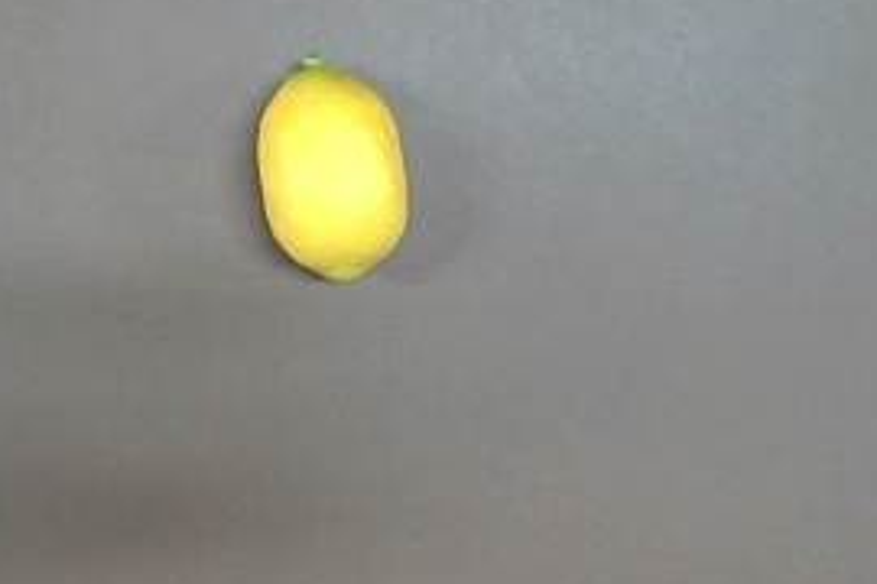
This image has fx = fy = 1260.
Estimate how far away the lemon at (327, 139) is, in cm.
52.1
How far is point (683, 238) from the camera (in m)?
0.559
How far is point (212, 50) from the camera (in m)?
0.545
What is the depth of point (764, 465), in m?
0.580
